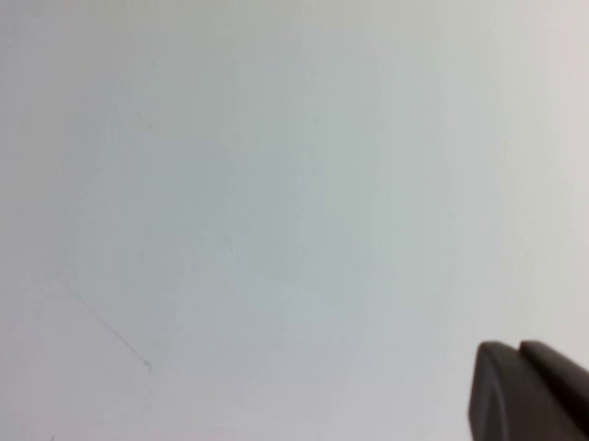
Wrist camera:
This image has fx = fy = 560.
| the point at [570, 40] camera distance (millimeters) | 360 |
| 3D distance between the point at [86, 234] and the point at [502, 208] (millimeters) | 273 |
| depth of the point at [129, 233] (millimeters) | 369 |
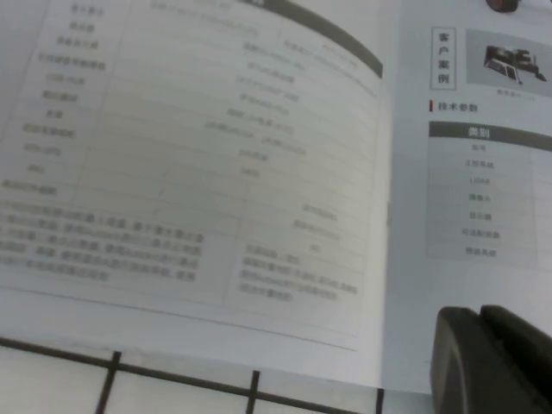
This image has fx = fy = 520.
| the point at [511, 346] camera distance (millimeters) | 93 |
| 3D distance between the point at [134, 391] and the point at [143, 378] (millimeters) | 6 |
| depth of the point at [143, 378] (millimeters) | 187 |
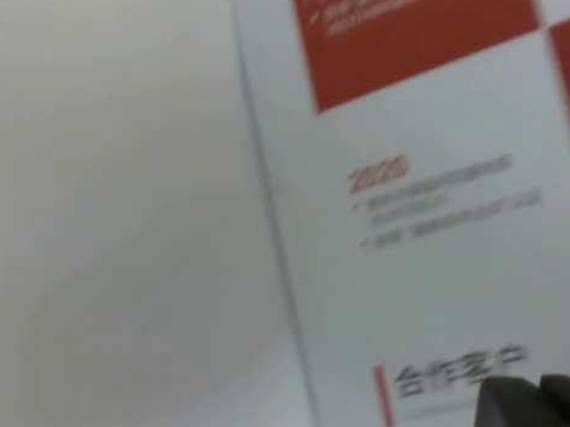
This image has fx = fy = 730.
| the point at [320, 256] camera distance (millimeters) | 179 |
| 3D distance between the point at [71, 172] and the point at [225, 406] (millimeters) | 62 |
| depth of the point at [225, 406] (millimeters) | 162 |
